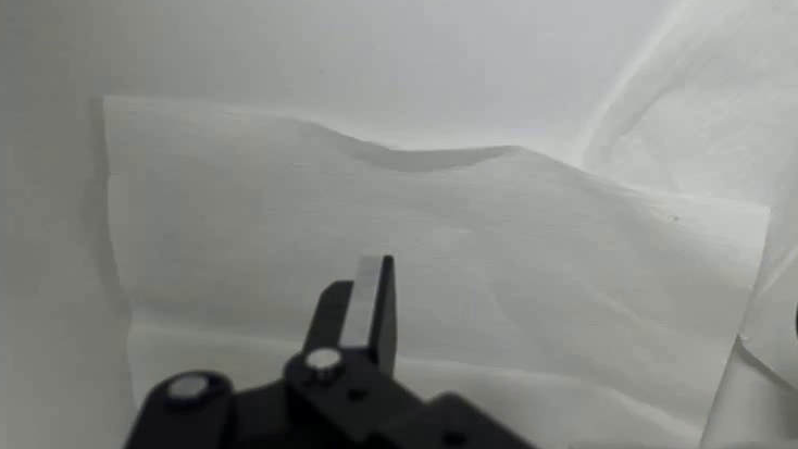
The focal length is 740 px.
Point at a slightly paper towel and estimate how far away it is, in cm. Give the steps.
Position in the image: (576, 277)
Endpoints: (113, 240), (737, 329)
Size in the image = sqrt((737 - 113)^2 + (329 - 240)^2) = 630 px
True size: about 20.3 cm
Distance from the camera = focal length * true size / size in the image = 740 * 20.3 / 630 = 23.8 cm
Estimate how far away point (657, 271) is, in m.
0.23
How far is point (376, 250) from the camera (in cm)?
23.7
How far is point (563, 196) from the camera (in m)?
0.22
